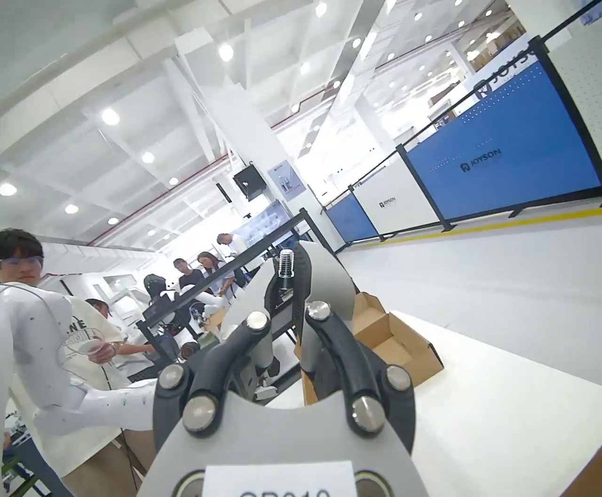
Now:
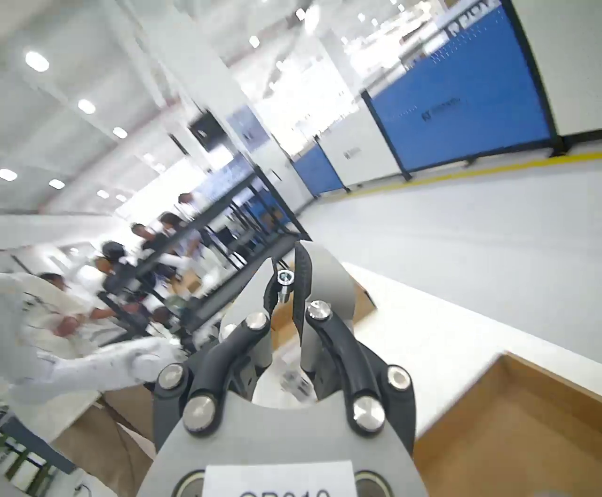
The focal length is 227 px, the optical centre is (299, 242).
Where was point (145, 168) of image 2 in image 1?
[191, 213]
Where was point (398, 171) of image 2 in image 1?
[436, 220]
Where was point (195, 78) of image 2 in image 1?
[243, 137]
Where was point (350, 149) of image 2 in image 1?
[385, 199]
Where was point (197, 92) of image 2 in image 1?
[243, 149]
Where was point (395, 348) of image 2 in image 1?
[474, 424]
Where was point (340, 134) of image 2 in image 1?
[374, 185]
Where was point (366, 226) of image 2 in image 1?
[405, 276]
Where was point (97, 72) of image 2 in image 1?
[160, 130]
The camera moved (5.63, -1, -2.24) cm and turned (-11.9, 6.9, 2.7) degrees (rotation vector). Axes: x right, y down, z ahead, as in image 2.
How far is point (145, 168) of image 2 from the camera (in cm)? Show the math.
Match in image 1: (191, 213)
Lens distortion: too large to triangulate
Estimated depth: about 393.5 cm
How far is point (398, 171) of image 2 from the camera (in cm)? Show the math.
Match in image 1: (436, 220)
Lens distortion: small
Without the rotation = (436, 220) rotated by (11.9, -6.9, -2.7) degrees = (404, 168)
Parallax in x = 404 - 398 = 6 px, too small to triangulate
Estimated depth: about 226.6 cm
